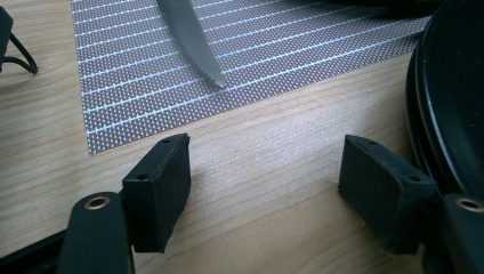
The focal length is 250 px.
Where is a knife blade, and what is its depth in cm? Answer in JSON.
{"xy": [178, 14], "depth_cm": 15.3}
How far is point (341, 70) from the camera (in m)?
0.14
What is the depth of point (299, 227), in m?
0.10
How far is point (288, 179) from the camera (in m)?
0.11
